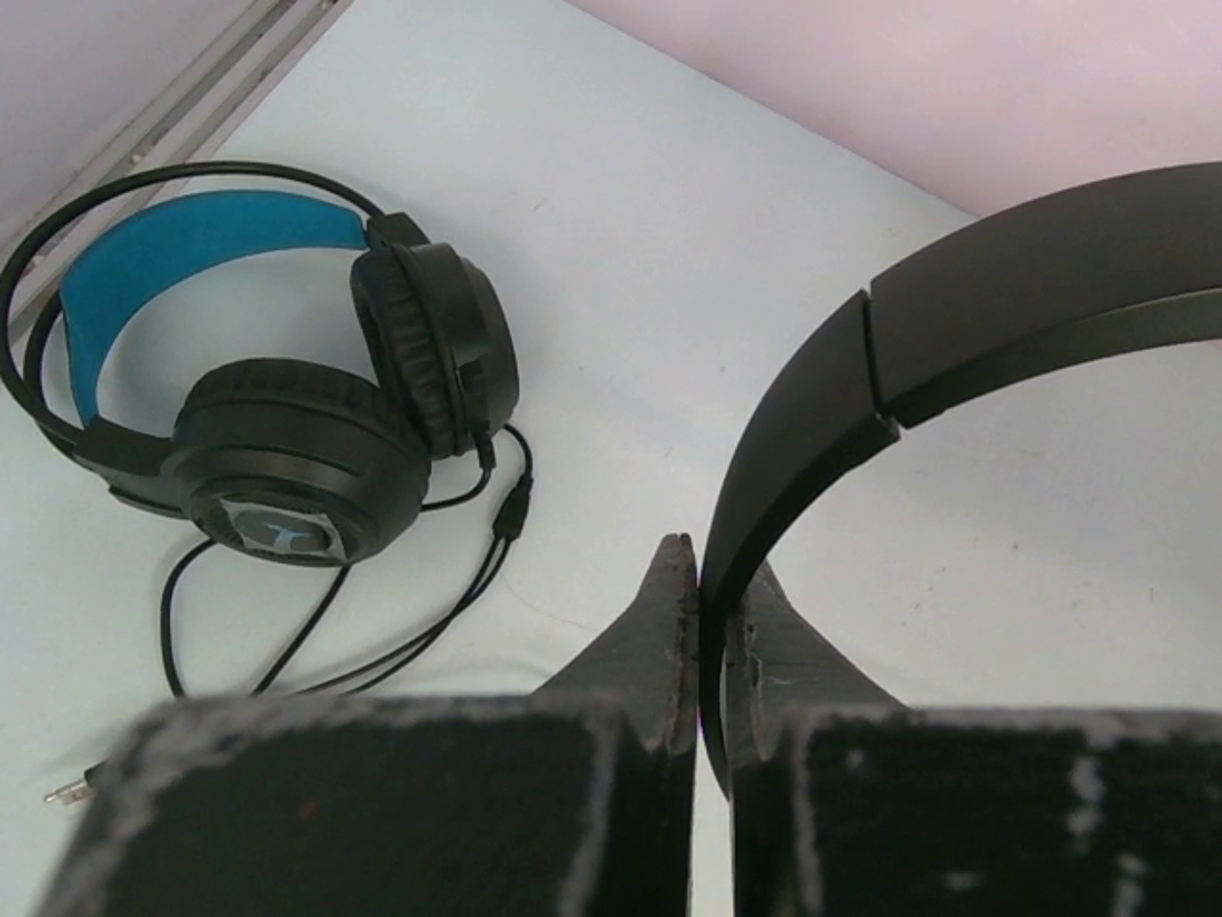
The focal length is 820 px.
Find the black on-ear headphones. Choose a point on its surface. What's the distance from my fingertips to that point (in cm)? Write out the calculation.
Where the fingertips would meet: at (716, 558), depth: about 14.9 cm
Black on-ear headphones: at (293, 459), depth: about 30.9 cm
Ahead = object depth - fingertip depth = 30.9 - 14.9 = 16.0 cm
Right of the fingertips: about -16.3 cm
Down from the fingertips: about -1.8 cm
Distance = sqrt(ahead^2 + right^2 + down^2) = sqrt(16.0^2 + (-16.3)^2 + (-1.8)^2) = 22.9 cm
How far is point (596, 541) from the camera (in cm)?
43.5
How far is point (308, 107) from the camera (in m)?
0.481
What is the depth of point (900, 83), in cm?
55.6
